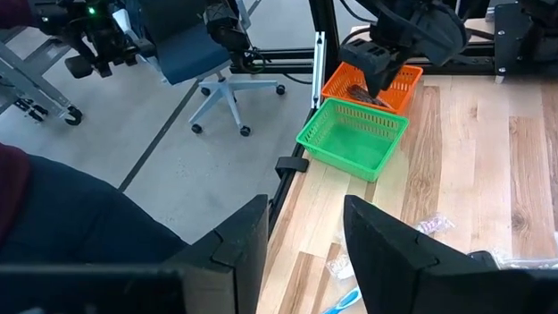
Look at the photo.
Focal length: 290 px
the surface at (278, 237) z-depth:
0.465 m
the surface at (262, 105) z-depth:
1.959 m
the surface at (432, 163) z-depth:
0.461 m
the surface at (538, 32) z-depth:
0.463 m
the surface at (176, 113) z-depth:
2.206 m
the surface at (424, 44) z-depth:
0.356 m
